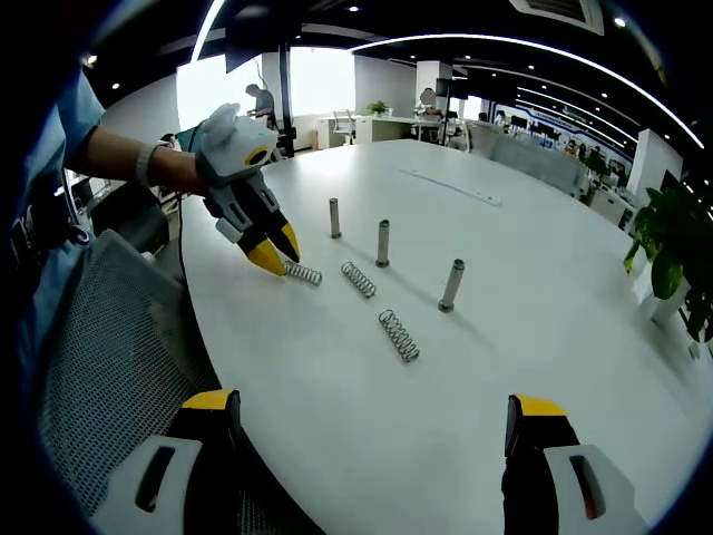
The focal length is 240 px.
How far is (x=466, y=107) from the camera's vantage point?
350.6 cm

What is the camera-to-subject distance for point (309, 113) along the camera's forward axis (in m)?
3.524

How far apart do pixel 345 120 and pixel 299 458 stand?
4.422 metres

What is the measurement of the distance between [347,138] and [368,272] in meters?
4.370

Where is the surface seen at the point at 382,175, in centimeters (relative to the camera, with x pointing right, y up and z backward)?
(4.2, 27.4, -55.8)

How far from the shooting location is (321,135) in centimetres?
376.4

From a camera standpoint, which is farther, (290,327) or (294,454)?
(290,327)

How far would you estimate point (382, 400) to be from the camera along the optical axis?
0.549ft

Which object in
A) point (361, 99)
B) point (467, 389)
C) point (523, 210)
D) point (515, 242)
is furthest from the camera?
point (361, 99)

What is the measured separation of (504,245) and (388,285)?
0.216 meters

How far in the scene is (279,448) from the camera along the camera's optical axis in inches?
5.28

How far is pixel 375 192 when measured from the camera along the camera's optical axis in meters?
0.468

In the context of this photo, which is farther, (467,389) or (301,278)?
(301,278)

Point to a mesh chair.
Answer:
(101, 369)

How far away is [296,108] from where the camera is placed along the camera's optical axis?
3357 millimetres

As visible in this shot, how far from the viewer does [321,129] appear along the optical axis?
3688 mm

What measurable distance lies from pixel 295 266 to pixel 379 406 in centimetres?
18.7

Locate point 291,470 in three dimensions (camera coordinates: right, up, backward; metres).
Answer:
(-0.053, -0.132, -0.122)
